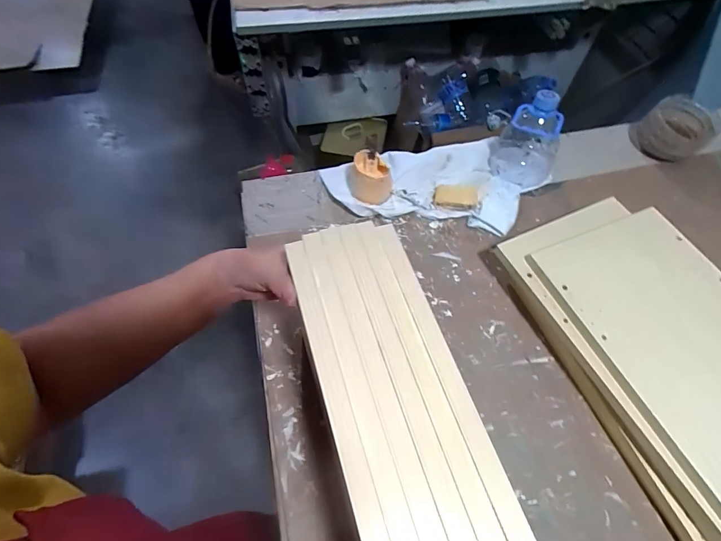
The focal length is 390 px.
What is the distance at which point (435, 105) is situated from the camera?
1.323m

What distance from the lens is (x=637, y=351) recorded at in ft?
1.354

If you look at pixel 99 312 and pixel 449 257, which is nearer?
pixel 99 312

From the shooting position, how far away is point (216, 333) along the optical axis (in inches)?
54.52

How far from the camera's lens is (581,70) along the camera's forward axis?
5.178 feet

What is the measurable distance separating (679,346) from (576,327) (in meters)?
0.112

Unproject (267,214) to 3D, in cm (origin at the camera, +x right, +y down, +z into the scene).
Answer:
(-14.0, -8.6, 57.9)

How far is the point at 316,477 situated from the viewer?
400 mm

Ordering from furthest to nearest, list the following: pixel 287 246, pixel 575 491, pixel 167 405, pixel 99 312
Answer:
pixel 167 405 → pixel 575 491 → pixel 99 312 → pixel 287 246

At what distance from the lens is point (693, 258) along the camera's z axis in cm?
46.8

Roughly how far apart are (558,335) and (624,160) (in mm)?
467

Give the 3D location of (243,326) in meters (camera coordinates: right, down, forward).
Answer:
(-0.422, 0.199, 1.395)

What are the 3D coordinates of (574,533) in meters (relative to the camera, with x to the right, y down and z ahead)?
(0.210, 0.258, 0.387)

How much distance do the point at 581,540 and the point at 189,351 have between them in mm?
1280

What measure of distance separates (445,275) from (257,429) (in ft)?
3.494

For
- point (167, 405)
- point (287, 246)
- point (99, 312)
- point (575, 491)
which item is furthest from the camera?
point (167, 405)

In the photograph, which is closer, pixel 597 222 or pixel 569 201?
pixel 597 222

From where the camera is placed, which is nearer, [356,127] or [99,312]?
[99,312]

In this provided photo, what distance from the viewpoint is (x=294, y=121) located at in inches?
63.83

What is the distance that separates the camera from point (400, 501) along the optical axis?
0.236 meters

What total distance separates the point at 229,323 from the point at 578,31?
1.753 meters

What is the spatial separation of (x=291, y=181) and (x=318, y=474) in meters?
0.408

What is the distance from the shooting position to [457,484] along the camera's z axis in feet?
0.768
